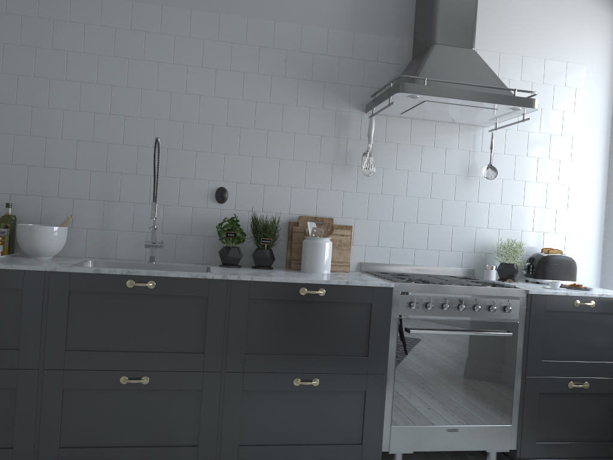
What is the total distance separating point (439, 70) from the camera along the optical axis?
299 cm

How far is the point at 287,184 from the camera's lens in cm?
327

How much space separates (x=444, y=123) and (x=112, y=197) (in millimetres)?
2116

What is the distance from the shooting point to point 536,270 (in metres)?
3.39

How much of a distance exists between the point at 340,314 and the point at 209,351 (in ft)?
2.24

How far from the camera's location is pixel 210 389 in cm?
259

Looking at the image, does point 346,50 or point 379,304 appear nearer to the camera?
point 379,304

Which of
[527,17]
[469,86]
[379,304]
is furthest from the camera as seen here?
[527,17]

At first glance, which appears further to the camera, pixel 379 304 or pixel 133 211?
pixel 133 211

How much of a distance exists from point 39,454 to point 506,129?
3268mm

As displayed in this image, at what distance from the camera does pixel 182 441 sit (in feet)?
8.47

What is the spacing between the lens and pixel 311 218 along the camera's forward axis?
326 centimetres

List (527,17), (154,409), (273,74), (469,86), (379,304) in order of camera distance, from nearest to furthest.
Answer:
1. (154,409)
2. (379,304)
3. (469,86)
4. (273,74)
5. (527,17)

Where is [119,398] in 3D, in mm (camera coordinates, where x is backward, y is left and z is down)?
(-2522, 889, 798)

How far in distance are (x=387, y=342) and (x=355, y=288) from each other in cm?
34

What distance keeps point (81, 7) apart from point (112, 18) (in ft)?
0.58

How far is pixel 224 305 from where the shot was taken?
8.52ft

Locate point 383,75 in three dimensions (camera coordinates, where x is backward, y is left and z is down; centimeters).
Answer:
(-337, -49, -98)

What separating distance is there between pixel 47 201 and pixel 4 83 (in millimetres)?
691

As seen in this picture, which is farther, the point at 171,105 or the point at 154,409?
the point at 171,105

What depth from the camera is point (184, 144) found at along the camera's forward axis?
3147mm

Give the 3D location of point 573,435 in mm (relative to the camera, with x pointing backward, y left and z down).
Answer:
(-2987, -1504, 1157)

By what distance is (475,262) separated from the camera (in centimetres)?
351
